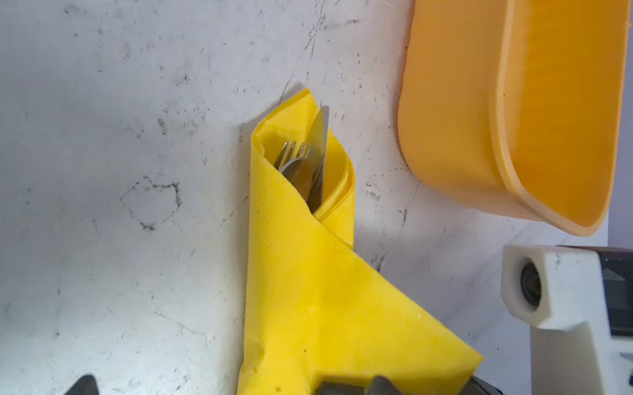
Prompt: Estimate how far from the lens the utensils near x=305, y=159 is. Measure in cm.
Response: about 18.8 centimetres

Prompt: whats closer to the camera the spot at pixel x=583, y=73 or the spot at pixel x=42, y=206
Response: the spot at pixel x=42, y=206

Prompt: Compute the norm of the vector from the orange tub near x=518, y=62 to the utensils near x=305, y=159. Measure in cm.
Response: about 24.6 centimetres

Prompt: What depth does the camera see the orange tub near x=518, y=62 at, in cm?
Response: about 34.7 centimetres

Prompt: How far off is the spot at pixel x=133, y=144 from whoever took this picture, in cm?
Response: about 13.8 centimetres

Prompt: Between the spot at pixel x=69, y=56 and the spot at pixel x=583, y=73, what's the distance, in cm?
Response: about 34.6 centimetres

Prompt: Is it the spot at pixel x=262, y=87 or the spot at pixel x=69, y=56 that's closer to the camera?
Response: the spot at pixel x=69, y=56

